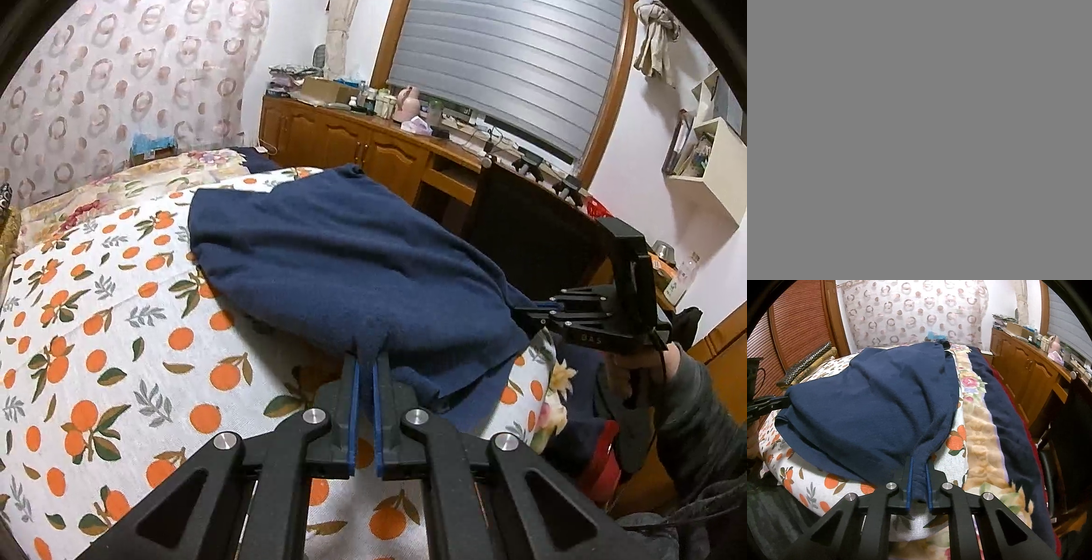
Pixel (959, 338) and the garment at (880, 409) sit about 2034 millimetres from each other.
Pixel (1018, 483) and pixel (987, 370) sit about 763 millimetres from each other.
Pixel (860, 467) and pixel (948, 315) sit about 2128 millimetres from each other.
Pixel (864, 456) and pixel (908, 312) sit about 2160 millimetres from each other.
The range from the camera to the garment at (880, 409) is 160 millimetres.
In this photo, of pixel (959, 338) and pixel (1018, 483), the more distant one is pixel (959, 338).
